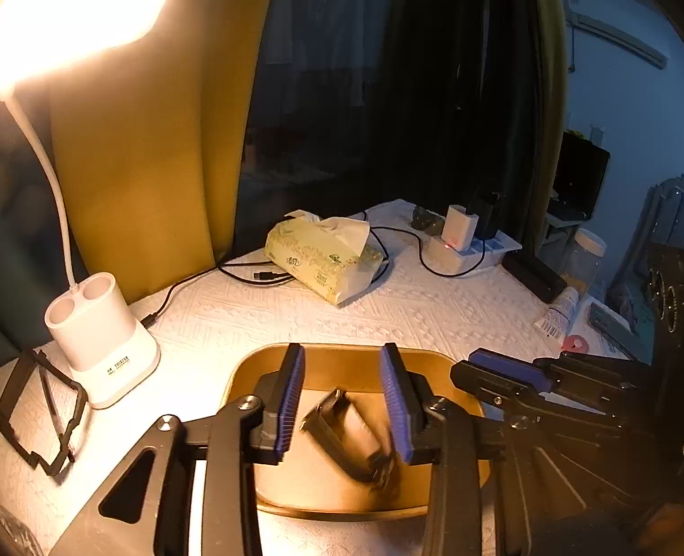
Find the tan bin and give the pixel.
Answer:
(256, 371)

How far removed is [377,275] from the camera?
0.36 meters

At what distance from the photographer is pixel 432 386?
7.80 inches

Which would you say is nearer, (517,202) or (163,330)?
(163,330)

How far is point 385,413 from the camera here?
0.649 feet

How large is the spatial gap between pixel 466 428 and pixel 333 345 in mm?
132

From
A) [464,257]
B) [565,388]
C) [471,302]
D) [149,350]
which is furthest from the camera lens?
[464,257]

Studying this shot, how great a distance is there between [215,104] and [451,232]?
35.2 cm

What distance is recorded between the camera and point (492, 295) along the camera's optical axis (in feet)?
1.14

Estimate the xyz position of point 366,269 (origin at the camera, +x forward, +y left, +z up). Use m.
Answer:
(0.306, -0.027, 0.009)

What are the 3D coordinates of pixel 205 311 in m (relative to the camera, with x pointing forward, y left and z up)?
(0.279, 0.151, -0.037)

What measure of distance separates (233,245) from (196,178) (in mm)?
138

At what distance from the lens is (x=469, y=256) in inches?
14.85

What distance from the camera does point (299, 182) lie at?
709 millimetres

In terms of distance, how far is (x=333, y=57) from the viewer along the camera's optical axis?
0.69 m

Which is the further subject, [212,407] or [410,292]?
[410,292]

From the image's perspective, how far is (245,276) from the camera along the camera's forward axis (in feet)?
1.10

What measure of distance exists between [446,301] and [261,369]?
0.785 feet
